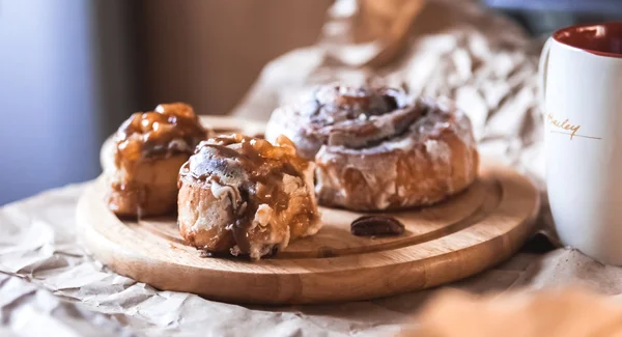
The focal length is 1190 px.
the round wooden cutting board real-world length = 23.3 centimetres.
